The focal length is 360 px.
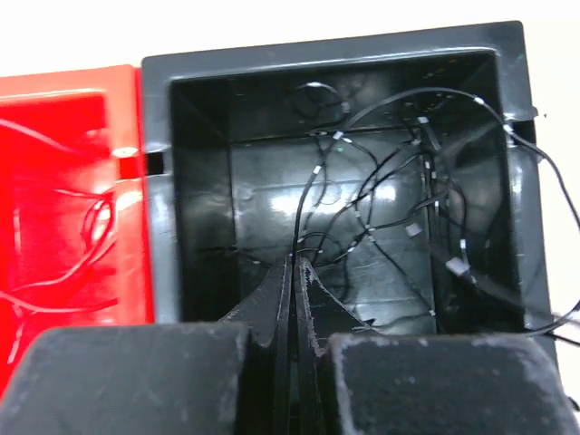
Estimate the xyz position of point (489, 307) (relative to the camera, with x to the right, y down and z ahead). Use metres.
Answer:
(0.067, 0.030, 0.124)

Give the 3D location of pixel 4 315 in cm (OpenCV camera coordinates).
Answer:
(-15.5, 4.9, 18.6)

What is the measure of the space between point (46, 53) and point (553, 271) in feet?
0.97

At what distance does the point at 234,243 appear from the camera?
0.18 m

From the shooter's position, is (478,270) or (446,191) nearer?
(478,270)

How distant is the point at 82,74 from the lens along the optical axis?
114mm

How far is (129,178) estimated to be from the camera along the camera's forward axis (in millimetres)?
111

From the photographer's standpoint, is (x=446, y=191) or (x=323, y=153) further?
(x=323, y=153)

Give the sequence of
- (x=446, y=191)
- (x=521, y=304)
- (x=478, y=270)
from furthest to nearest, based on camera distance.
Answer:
1. (x=446, y=191)
2. (x=478, y=270)
3. (x=521, y=304)

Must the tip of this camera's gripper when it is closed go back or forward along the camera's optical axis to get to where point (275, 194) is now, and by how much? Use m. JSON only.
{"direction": "forward", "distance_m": 0.035}

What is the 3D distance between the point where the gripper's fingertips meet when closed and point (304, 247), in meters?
0.04

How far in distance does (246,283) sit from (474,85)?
132mm

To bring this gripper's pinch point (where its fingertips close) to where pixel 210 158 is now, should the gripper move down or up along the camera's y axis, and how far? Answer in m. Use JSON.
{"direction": "up", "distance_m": 0.045}

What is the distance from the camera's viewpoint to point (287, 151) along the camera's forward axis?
0.603ft

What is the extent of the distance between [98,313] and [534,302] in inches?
7.71

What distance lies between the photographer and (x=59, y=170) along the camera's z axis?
18.7 centimetres

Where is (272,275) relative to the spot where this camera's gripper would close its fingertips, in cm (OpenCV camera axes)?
(-0.7, 0.0, -3.1)

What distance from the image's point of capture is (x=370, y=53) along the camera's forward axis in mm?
108

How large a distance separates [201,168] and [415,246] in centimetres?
11.1

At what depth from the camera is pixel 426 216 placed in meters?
0.18

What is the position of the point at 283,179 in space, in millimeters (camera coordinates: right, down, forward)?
(-7, -22, 185)

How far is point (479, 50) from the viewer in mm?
107

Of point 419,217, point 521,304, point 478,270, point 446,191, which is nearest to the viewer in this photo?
point 521,304

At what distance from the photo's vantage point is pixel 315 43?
110mm

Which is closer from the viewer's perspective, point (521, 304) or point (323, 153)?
point (521, 304)

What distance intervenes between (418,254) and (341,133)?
0.07 metres

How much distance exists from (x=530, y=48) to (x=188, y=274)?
7.88 inches
